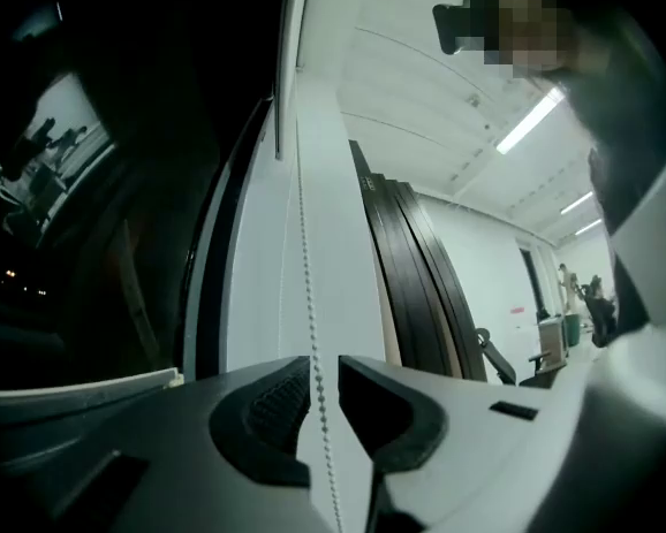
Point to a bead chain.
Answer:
(308, 272)

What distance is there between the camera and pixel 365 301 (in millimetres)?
293

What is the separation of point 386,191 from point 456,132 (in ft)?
5.826

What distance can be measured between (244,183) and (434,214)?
247.4 cm

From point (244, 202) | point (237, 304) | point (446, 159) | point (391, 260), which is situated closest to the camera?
point (237, 304)

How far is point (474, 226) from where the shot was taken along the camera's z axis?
236.1 cm

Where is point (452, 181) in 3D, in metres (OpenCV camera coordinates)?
(1.696, -1.209, 2.071)

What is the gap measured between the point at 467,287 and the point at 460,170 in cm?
153.7

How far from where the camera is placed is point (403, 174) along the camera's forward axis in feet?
6.462

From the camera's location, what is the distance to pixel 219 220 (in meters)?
0.242

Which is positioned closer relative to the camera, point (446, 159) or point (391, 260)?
point (391, 260)

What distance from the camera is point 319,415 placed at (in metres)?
0.208

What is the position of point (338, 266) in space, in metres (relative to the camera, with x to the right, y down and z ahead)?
(0.009, 0.000, 0.303)

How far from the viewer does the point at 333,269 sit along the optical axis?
29.8cm

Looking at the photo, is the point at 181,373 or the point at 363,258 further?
the point at 363,258

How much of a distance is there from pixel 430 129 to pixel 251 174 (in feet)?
6.619

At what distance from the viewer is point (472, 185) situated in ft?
6.711

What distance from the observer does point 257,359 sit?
0.217m
